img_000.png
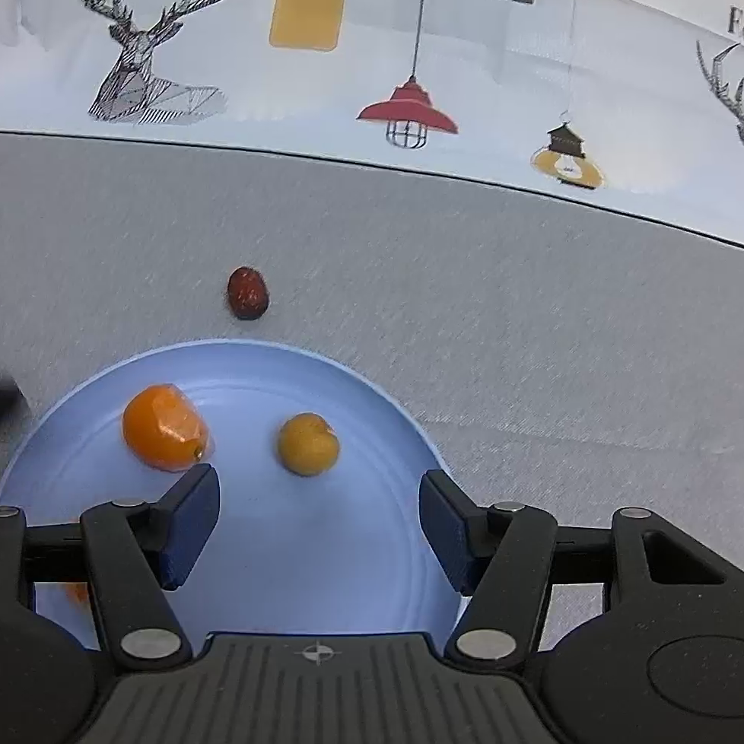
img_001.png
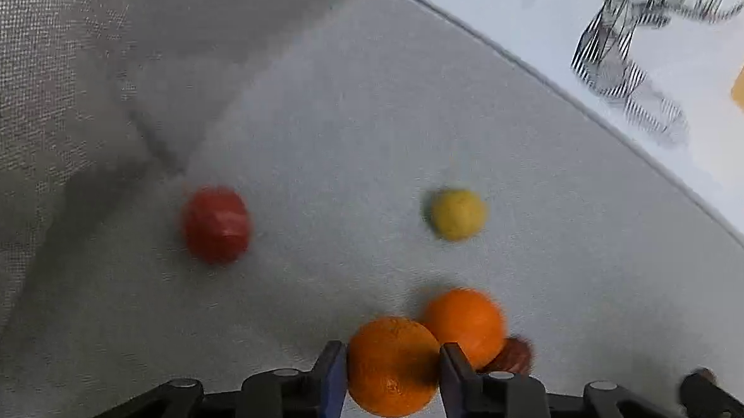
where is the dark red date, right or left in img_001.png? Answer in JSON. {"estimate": "right"}
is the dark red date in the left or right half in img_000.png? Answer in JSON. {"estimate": "left"}
